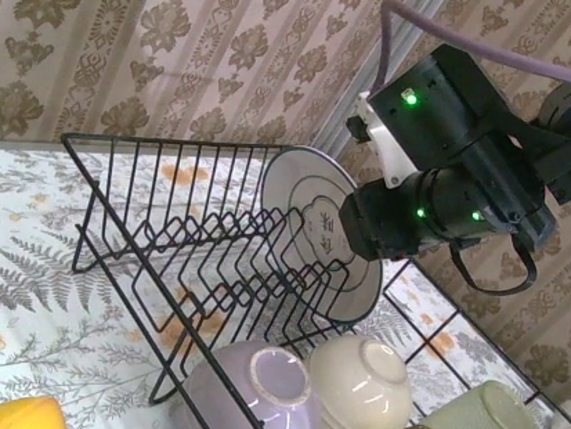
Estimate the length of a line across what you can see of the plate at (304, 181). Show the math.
True size ≈ 19.6 cm
Edges: (290, 149), (348, 322)
Apparent size = √((348 - 290)² + (322 - 149)²) = 182 px
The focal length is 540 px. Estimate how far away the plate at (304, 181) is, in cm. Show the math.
Depth = focal length × true size / apparent size = 540 × 19.6 / 182 = 58.2 cm
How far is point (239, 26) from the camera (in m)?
0.708
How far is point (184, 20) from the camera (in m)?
0.644
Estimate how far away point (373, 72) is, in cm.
94.8
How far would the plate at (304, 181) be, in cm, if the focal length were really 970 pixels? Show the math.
Depth = focal length × true size / apparent size = 970 × 19.6 / 182 = 104.5 cm
